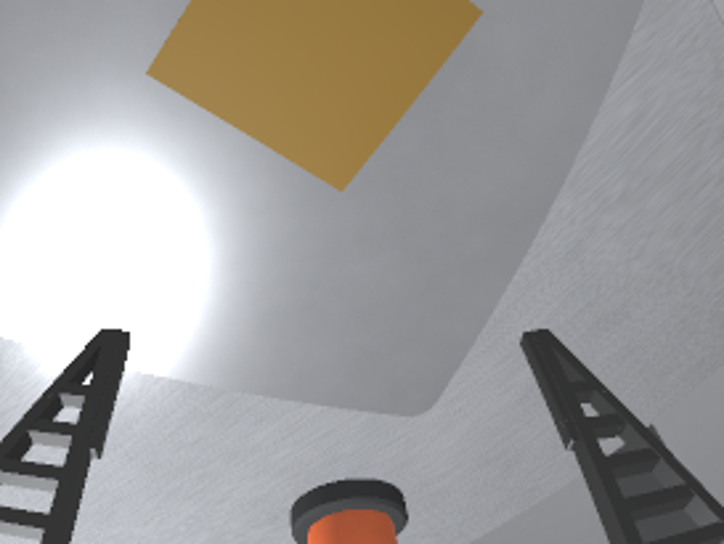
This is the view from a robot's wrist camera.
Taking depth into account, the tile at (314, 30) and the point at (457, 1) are 6 cm apart.
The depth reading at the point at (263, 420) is 37 cm.
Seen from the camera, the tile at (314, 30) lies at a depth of 23 cm.
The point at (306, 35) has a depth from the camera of 23 cm.
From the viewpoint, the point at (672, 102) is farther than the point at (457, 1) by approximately 5 cm.
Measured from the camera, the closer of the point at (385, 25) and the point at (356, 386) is the point at (385, 25).
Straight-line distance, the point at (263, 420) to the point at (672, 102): 31 cm.
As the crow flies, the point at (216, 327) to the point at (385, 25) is 18 cm.
